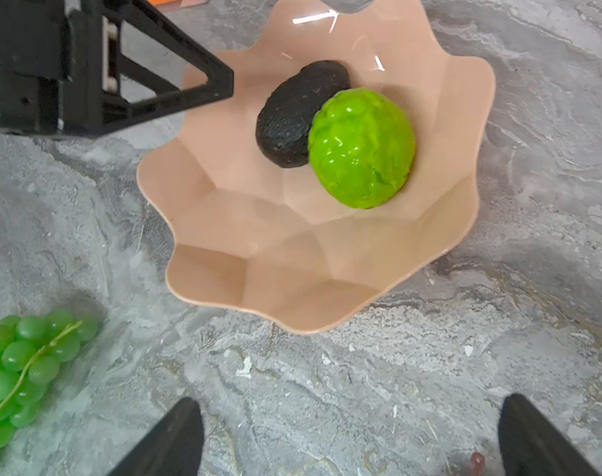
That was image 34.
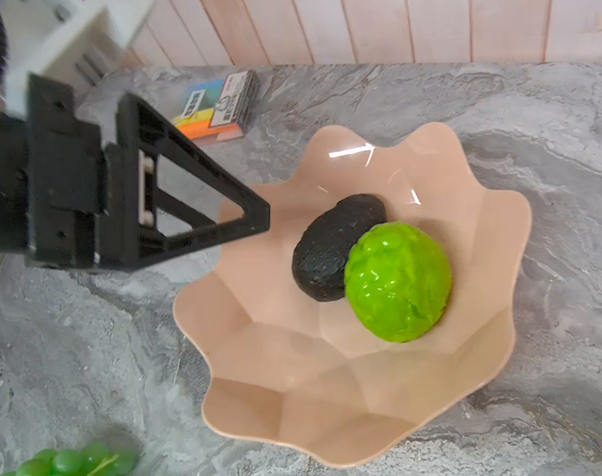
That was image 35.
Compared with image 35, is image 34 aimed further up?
no
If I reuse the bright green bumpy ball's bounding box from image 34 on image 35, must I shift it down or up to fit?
down
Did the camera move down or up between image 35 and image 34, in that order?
down
